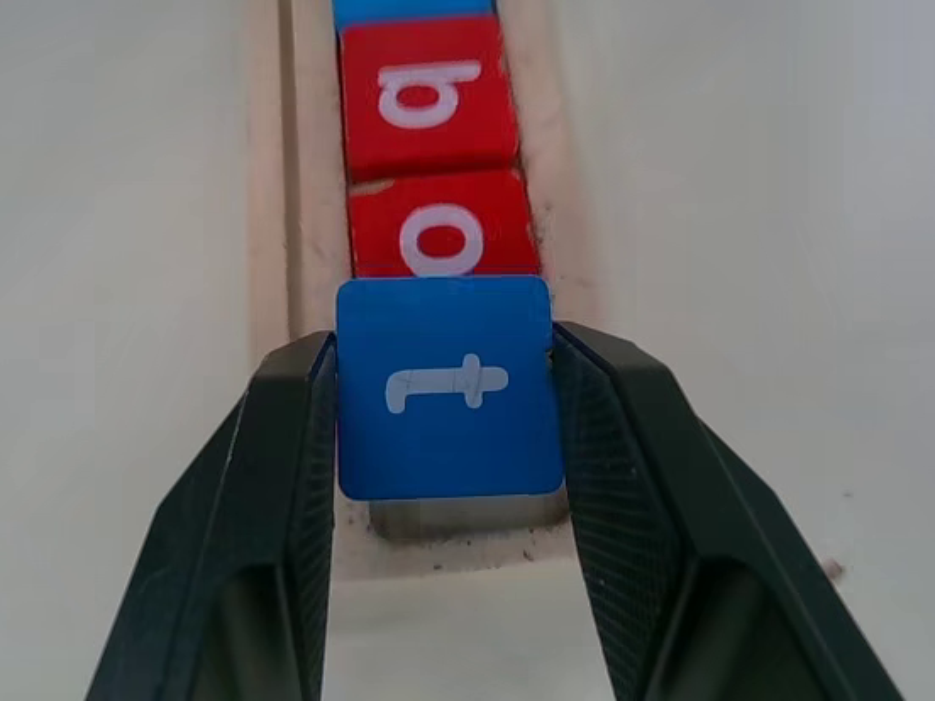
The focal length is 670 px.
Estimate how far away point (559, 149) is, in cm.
12.6
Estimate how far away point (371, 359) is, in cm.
9.5
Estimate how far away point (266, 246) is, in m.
0.12
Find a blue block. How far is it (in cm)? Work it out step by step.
Location: (444, 378)
Edge pixels: (444, 279), (451, 497)
Size in pixels = √((451 − 444)² + (497 − 279)²) = 218 px
Physical size ≈ 3.1 cm
Depth = focal length × physical size ÷ size in pixels = 670 × 3.1 ÷ 218 = 9.5 cm
